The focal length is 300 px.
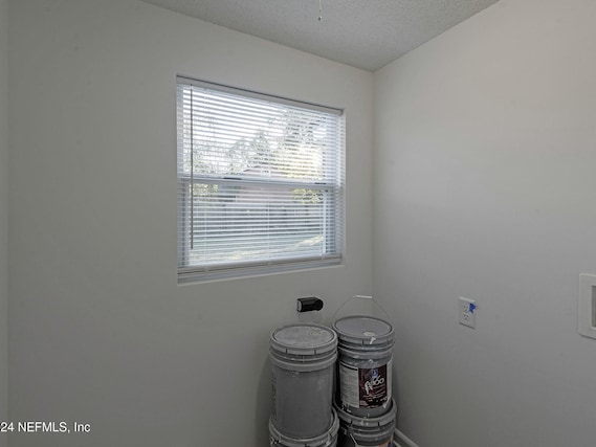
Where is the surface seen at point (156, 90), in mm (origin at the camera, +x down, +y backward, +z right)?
(-699, -1623, -739)

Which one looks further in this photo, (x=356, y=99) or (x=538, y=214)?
(x=356, y=99)

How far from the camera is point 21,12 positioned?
53.9 inches

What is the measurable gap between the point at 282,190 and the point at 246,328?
907mm

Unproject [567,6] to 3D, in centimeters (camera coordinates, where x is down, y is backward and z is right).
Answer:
(-92, -123, 114)

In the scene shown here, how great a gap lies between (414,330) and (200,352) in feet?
4.41

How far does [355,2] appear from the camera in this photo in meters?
1.52

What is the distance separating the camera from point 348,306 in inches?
87.4

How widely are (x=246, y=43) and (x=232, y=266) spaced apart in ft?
4.44

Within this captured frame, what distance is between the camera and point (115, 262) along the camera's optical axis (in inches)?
60.7

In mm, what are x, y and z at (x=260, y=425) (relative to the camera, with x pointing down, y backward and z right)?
(1261, -1895, -231)

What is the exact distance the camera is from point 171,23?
5.42 feet

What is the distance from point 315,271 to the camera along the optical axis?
2082 millimetres

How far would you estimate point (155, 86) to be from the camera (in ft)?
5.32

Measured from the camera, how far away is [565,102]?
124 cm

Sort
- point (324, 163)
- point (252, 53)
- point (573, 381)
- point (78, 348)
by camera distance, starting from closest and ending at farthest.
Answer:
1. point (573, 381)
2. point (78, 348)
3. point (252, 53)
4. point (324, 163)

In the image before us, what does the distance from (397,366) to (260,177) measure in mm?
1620

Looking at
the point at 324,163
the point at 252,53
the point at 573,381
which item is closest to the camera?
the point at 573,381

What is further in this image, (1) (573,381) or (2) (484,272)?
(2) (484,272)

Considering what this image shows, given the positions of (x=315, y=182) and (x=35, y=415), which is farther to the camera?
(x=315, y=182)

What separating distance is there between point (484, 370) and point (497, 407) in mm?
177

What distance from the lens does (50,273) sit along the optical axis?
4.70 ft

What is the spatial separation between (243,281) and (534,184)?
5.25 feet
